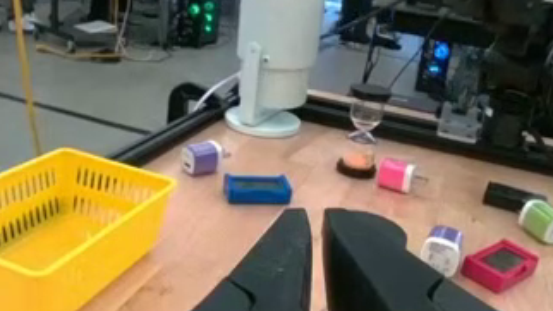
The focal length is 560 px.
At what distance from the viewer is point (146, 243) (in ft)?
1.377

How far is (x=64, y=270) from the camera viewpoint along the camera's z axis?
1.053ft

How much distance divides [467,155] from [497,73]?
11.1 cm

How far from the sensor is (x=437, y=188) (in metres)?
0.624

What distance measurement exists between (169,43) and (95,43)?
723mm

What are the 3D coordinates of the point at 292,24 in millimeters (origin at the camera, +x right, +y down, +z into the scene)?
(19, -156, 660)

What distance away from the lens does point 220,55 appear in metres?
4.536

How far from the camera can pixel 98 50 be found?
4.083 meters

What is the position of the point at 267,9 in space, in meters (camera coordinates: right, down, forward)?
(-0.012, -0.173, 0.652)

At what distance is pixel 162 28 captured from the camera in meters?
4.431

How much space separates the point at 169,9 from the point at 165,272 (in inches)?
170.45

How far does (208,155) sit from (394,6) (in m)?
0.752

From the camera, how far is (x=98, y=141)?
270.7cm

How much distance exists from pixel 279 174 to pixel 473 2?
0.258 meters

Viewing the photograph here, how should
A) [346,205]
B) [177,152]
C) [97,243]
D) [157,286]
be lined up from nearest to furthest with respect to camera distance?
[97,243] < [157,286] < [346,205] < [177,152]

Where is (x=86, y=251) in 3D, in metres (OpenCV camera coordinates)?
(-0.115, 0.058, 0.336)

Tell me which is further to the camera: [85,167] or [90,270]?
[85,167]

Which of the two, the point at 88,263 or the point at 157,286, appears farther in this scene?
the point at 157,286

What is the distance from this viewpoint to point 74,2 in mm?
4337

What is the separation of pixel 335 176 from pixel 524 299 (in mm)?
236

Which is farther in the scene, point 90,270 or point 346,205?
point 346,205

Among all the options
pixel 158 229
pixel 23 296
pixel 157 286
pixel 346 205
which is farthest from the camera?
pixel 346 205

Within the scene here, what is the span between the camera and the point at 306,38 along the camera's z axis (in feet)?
2.229
